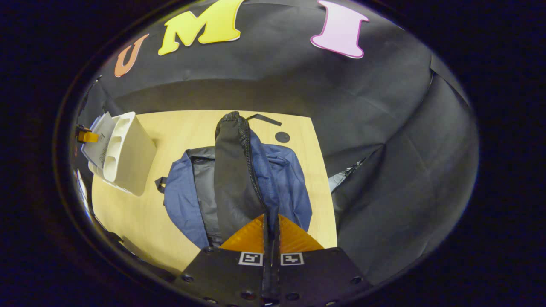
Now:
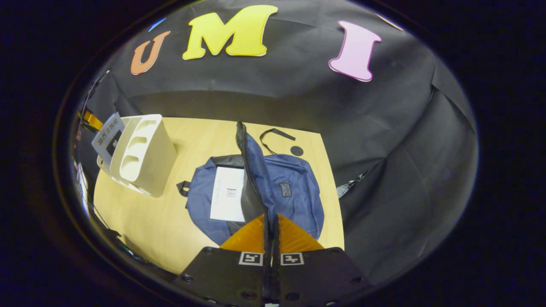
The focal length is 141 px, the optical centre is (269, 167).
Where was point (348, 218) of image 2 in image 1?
[346, 208]
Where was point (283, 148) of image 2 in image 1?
[267, 134]
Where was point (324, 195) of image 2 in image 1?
[313, 187]
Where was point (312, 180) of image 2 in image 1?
[295, 172]
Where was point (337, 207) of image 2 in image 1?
[329, 199]
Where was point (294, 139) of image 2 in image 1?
[280, 124]
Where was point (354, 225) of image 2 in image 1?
[352, 218]
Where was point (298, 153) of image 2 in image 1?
[284, 139]
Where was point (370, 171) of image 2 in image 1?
[368, 158]
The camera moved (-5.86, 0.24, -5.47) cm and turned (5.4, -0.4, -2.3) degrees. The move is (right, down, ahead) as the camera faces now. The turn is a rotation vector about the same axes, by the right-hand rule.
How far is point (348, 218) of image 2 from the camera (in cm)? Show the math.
In image 1: (346, 208)
Lens distortion: too large to triangulate
Estimated depth ≈ 86.3 cm
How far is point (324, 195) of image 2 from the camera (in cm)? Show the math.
In image 1: (313, 187)
Lens distortion: too large to triangulate
Estimated depth ≈ 47.1 cm
